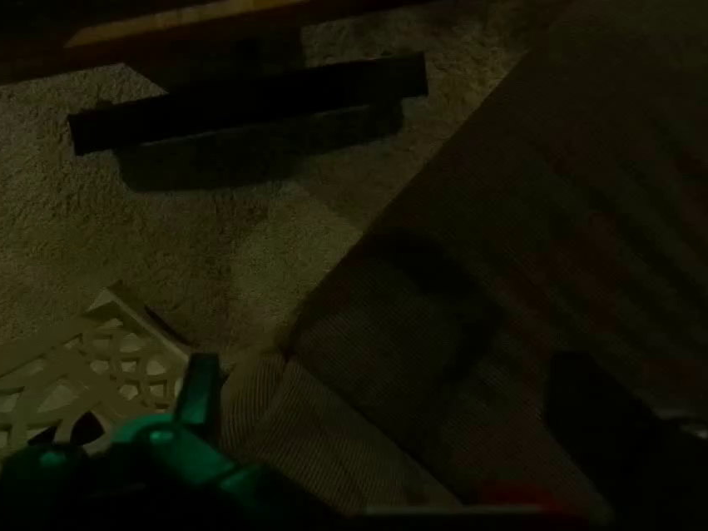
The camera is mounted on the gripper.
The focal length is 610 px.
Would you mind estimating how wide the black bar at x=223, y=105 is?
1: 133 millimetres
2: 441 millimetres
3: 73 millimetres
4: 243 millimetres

3

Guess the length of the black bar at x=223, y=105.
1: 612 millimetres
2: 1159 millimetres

1

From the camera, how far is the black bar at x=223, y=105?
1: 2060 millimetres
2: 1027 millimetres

2

